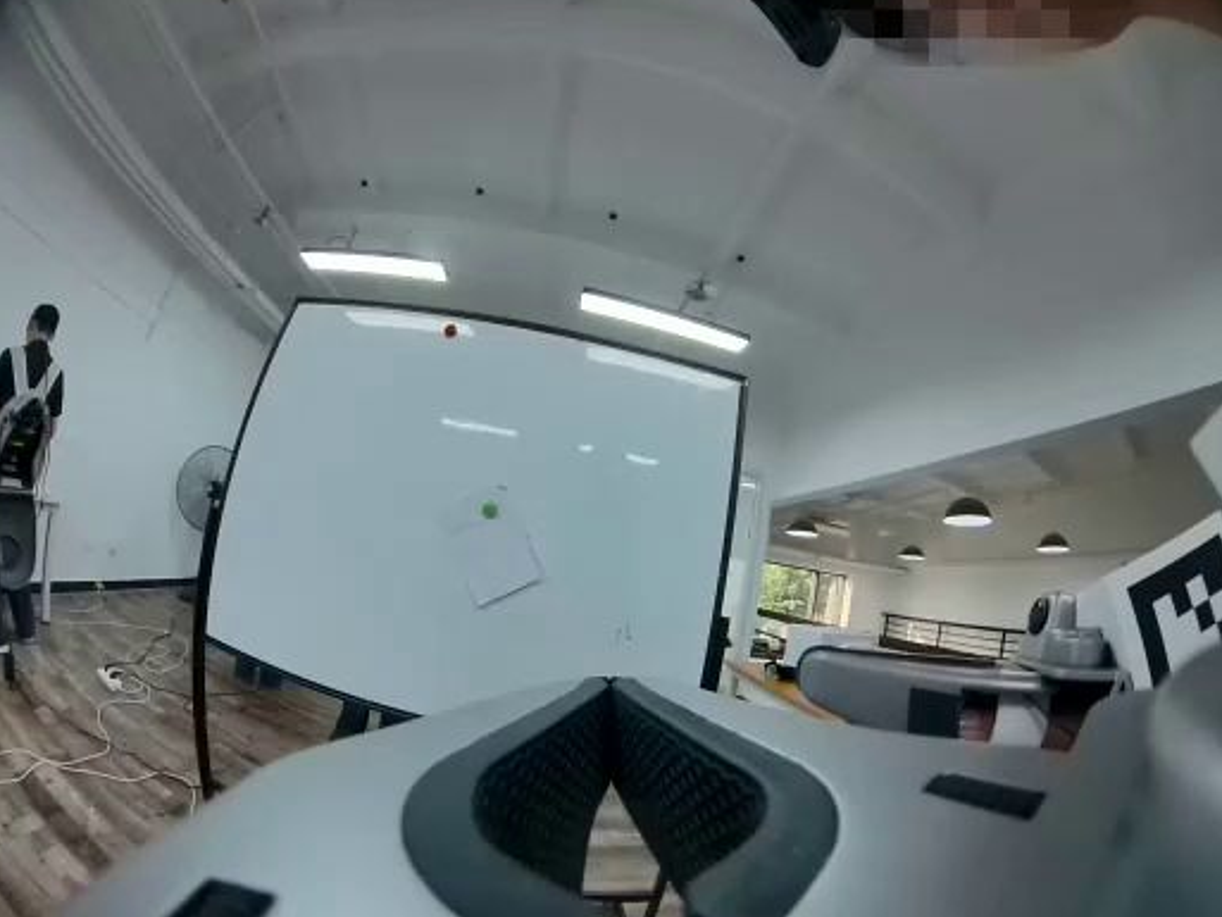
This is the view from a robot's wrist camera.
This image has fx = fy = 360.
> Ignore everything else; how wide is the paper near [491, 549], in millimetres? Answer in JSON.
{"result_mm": 156}
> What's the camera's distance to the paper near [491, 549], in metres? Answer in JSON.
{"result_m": 0.694}
